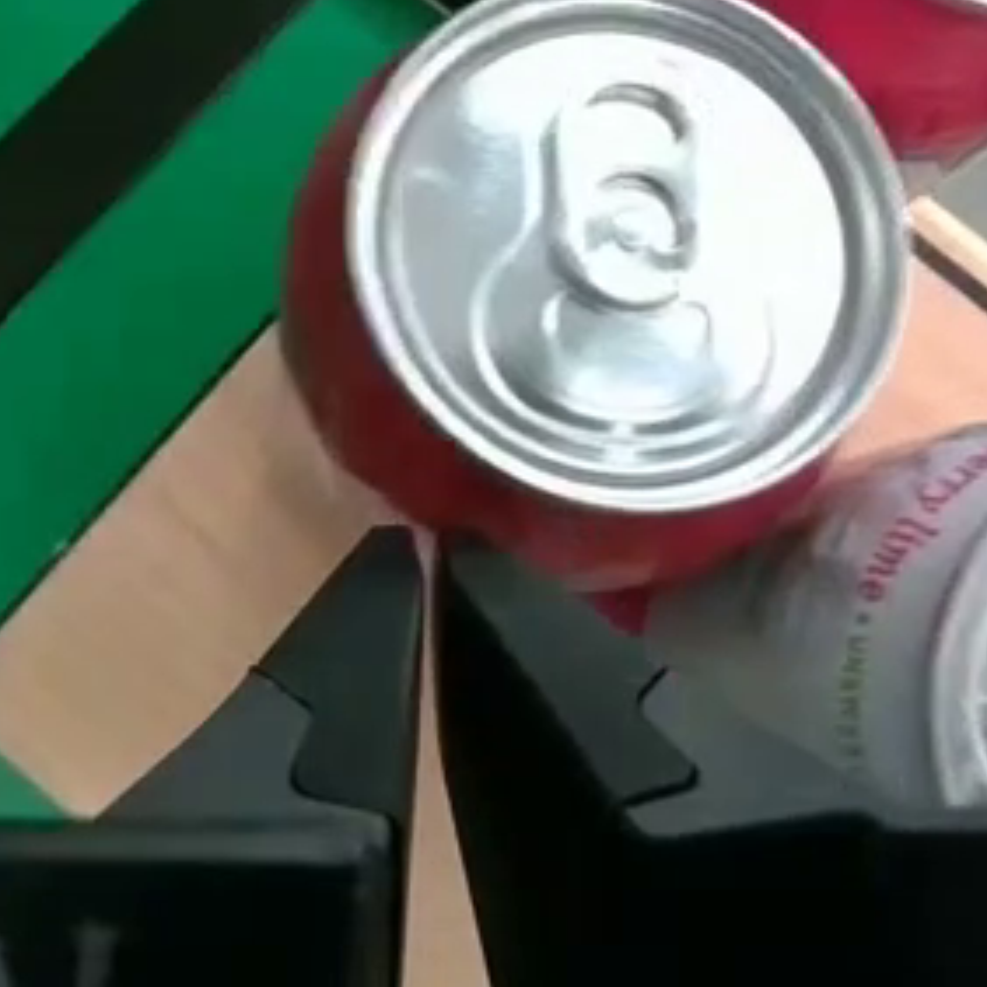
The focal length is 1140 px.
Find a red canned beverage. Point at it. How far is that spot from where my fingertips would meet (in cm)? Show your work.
Where the fingertips would meet: pixel (448, 583), depth ≈ 10.9 cm
Red canned beverage: pixel (596, 292), depth ≈ 10.5 cm
Forward = object depth - fingertip depth = 10.5 - 10.9 = -0.4 cm
Right of the fingertips ≈ 1.3 cm
Down from the fingertips ≈ -2.8 cm
Straight-line distance = √(forward² + right² + down²) = √((-0.4)² + 1.3² + (-2.8)²) = 3.1 cm
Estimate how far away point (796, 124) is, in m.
0.110
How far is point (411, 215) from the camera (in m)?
0.107
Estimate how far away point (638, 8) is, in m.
0.111
